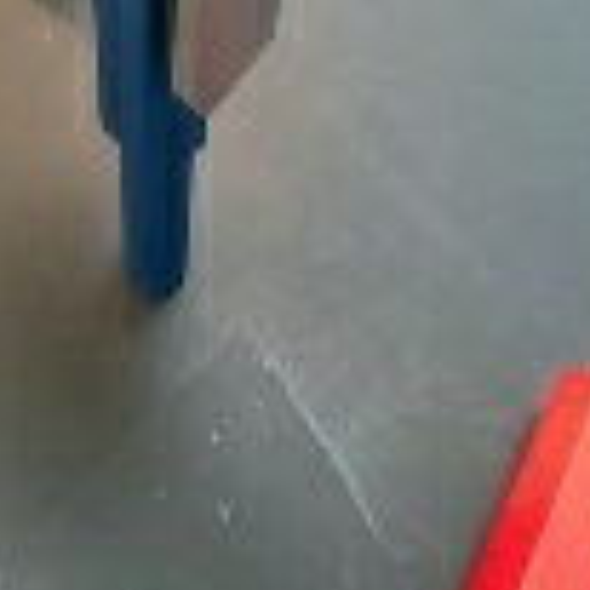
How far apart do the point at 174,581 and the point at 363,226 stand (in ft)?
0.26

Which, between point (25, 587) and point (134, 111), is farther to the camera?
point (25, 587)

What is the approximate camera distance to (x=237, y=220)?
217mm

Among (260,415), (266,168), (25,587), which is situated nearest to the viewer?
(25,587)

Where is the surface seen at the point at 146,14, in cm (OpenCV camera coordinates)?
(-2.3, -3.3, 13.7)

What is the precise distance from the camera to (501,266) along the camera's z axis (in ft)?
0.75

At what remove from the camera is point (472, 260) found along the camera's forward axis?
226 millimetres

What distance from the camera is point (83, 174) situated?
8.36 inches

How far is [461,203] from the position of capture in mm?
231

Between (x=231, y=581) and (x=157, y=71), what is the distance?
0.08m

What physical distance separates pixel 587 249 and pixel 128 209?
0.12 metres

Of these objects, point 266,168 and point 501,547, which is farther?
point 266,168

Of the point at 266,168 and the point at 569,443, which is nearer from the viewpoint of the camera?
the point at 569,443

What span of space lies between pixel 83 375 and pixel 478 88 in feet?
0.39

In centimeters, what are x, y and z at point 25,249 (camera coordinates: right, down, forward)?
(-6.3, -0.8, 20.3)

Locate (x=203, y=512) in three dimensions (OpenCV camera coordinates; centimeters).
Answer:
(-2.0, 3.4, 19.4)

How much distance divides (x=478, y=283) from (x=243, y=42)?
0.11m

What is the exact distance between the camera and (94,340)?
20.0cm

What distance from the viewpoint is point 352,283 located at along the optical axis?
218 millimetres

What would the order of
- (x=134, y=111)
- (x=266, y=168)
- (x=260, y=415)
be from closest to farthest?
(x=134, y=111), (x=260, y=415), (x=266, y=168)

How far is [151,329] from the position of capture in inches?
8.02

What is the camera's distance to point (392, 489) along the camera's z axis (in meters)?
0.20
